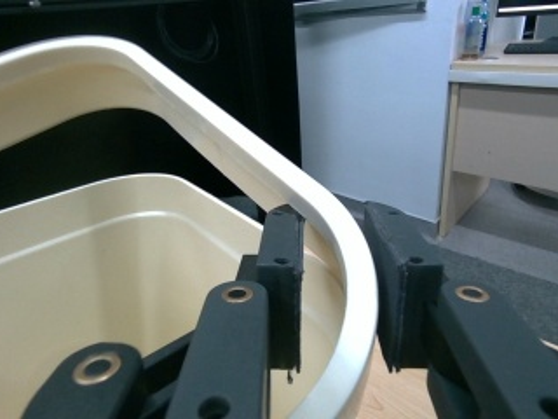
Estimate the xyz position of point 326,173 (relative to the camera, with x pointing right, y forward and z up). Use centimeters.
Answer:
(25.0, 194.4, 18.4)

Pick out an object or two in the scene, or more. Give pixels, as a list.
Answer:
- handle [194,112]

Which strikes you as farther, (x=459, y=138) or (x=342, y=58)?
(x=342, y=58)

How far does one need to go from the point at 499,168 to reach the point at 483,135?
138 millimetres

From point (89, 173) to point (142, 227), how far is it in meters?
1.30

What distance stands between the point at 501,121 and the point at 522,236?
0.57 meters

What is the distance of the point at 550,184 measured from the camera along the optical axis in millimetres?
1246

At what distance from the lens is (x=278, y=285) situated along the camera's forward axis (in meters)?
0.07

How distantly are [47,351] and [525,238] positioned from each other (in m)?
1.76

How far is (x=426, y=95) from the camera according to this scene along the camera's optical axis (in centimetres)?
139.8

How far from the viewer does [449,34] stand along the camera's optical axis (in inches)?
49.29

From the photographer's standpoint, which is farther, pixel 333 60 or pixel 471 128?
pixel 333 60

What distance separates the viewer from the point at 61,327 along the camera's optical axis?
21.1 cm

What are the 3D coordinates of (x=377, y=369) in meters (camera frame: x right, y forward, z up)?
(0.112, 0.421, -0.181)

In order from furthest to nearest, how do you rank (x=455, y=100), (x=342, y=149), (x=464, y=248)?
(x=342, y=149), (x=464, y=248), (x=455, y=100)

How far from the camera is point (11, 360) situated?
20.1 cm

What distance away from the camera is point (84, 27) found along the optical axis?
118.7cm

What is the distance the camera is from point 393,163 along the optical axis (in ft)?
5.36
